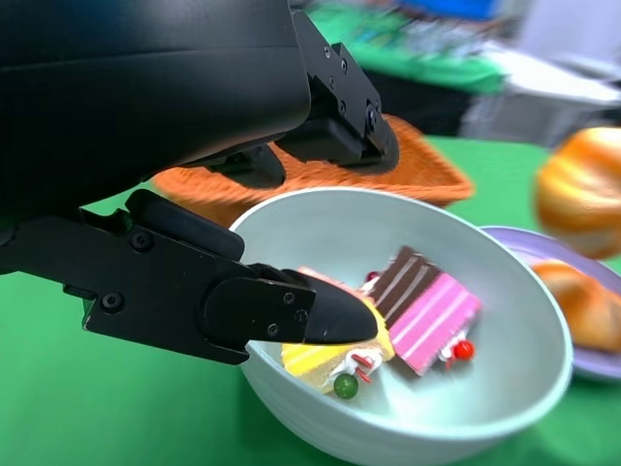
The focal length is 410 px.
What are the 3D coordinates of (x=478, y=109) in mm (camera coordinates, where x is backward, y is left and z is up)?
(-1119, -475, 349)

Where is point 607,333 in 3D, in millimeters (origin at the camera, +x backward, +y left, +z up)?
(-343, -260, -88)

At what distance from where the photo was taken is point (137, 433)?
0.795 feet

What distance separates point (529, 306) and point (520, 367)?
0.136 feet

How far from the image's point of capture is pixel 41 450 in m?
0.226

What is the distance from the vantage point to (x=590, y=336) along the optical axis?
1.124 ft

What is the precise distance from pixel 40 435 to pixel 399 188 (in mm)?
309

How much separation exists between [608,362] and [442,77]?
0.871 metres

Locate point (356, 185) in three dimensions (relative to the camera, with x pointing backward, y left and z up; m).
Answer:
(-0.499, -0.057, 0.059)

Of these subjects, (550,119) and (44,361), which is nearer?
(44,361)

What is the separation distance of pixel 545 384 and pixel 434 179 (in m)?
0.255

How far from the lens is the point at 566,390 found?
1.042ft

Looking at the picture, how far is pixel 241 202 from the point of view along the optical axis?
1.040ft

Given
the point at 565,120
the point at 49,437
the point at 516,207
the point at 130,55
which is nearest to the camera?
the point at 130,55

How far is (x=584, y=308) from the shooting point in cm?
34.6

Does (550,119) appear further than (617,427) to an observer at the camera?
Yes

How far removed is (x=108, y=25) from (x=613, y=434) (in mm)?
391

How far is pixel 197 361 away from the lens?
0.287 metres

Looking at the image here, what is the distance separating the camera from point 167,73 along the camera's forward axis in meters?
0.074

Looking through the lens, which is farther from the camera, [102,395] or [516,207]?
[516,207]

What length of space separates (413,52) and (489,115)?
0.293 meters

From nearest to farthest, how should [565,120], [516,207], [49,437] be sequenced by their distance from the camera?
[49,437]
[516,207]
[565,120]

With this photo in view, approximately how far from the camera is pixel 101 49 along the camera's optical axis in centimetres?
6.8
